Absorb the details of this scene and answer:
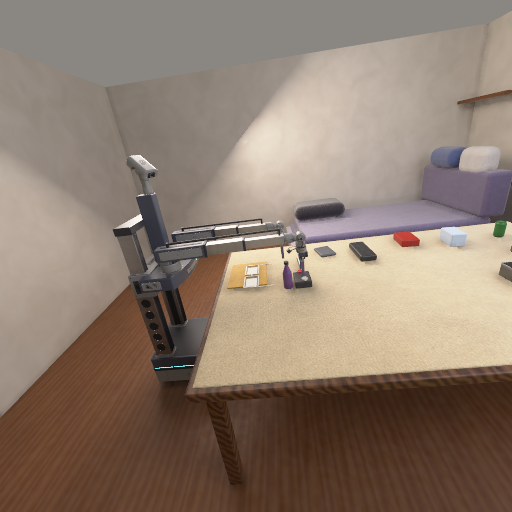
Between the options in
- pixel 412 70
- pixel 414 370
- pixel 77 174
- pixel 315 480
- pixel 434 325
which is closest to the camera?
pixel 414 370

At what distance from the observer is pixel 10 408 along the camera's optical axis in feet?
6.56

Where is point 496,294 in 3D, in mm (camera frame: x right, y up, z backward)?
(1281, -205, -1367)

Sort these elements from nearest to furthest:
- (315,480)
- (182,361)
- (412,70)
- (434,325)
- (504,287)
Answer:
(434,325)
(315,480)
(504,287)
(182,361)
(412,70)

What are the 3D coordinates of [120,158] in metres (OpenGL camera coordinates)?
(-2.080, 1.496, -3.940)

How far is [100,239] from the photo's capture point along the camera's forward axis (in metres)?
3.28

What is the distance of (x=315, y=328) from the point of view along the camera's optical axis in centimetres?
130.7

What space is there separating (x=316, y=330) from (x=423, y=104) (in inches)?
163.30

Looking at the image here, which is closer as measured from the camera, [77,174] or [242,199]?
[77,174]

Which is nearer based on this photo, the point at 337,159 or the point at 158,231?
the point at 158,231

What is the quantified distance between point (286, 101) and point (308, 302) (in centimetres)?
339.1

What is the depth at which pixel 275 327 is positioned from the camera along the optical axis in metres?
1.35

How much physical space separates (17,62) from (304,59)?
3.26 m

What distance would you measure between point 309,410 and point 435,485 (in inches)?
26.87

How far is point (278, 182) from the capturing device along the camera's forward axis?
421.8 cm

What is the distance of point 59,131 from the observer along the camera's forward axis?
280.5 cm

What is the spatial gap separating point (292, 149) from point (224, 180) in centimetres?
118.8

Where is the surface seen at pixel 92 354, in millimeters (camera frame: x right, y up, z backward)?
(-1567, -944, -2461)

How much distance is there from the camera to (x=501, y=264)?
1.50 m

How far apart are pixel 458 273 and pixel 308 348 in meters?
1.15

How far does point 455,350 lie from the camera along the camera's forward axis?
1070 mm

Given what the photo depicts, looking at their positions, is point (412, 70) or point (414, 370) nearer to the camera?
point (414, 370)

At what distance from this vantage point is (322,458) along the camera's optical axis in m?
1.41
